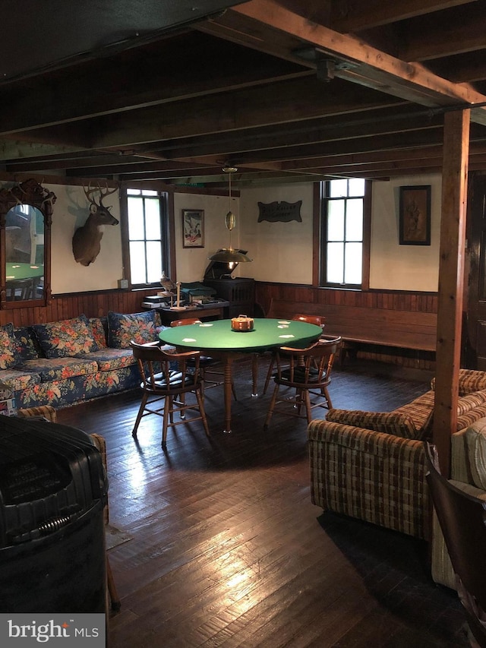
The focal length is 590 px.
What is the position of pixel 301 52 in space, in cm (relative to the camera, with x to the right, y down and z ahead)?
(20, -93, 202)

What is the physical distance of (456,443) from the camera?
9.56ft

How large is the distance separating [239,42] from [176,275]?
6553 millimetres

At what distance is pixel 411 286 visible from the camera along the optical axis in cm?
748

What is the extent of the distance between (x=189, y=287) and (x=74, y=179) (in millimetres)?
2205

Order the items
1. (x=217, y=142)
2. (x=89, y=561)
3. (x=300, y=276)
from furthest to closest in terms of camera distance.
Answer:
(x=300, y=276) > (x=217, y=142) > (x=89, y=561)

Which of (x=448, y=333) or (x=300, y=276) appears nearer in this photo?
(x=448, y=333)

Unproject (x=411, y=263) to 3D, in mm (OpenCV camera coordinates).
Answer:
(2129, -759, 7469)

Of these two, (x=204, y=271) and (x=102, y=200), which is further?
(x=204, y=271)

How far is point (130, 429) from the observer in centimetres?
538

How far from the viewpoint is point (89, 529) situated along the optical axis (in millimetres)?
1378

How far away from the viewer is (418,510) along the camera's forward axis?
3242mm

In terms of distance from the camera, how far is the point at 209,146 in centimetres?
462

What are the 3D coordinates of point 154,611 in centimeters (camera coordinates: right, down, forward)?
(-42, 136, 279)

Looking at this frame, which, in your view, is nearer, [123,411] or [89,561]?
[89,561]

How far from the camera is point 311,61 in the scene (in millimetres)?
2105

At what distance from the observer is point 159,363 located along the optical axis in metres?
6.98

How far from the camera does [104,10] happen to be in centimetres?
109

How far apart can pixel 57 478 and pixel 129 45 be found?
3.17ft

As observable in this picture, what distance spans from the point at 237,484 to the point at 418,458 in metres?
1.45

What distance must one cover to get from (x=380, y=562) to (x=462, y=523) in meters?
1.75

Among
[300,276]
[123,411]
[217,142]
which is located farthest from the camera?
[300,276]

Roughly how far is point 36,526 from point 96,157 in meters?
4.45
